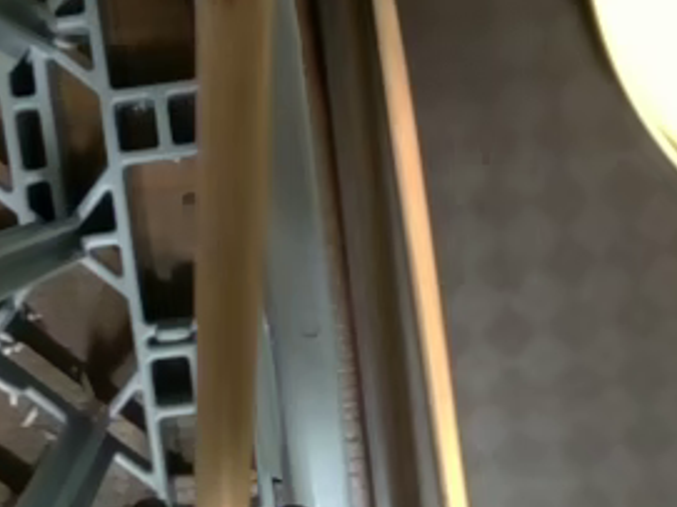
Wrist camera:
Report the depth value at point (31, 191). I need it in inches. About 7.9 inches.
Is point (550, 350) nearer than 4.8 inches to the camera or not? No.
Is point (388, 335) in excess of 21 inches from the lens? No.
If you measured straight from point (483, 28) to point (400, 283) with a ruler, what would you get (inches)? About 2.8 inches.
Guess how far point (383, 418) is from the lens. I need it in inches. About 8.9 inches.
